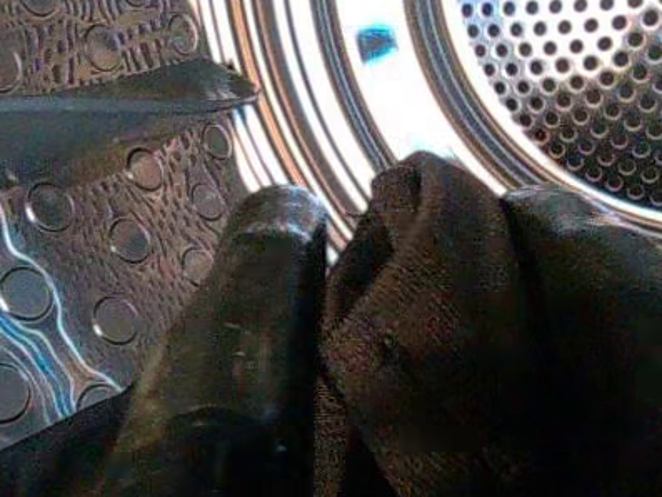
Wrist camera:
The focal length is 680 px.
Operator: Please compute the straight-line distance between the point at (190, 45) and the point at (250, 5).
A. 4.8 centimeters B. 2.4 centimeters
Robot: A. 4.8 centimeters
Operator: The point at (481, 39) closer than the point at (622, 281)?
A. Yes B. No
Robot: B. No
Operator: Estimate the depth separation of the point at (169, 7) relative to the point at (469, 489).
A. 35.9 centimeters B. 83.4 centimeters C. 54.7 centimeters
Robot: A. 35.9 centimeters
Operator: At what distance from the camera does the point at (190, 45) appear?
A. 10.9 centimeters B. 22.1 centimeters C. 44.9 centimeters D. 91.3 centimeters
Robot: C. 44.9 centimeters
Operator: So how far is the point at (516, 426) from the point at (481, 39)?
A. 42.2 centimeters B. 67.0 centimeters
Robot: A. 42.2 centimeters
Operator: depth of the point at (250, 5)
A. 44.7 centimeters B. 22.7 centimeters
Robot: A. 44.7 centimeters
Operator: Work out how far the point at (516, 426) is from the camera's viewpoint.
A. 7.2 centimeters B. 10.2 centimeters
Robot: A. 7.2 centimeters
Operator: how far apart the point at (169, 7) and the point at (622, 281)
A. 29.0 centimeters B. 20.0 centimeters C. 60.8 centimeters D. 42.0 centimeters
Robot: D. 42.0 centimeters
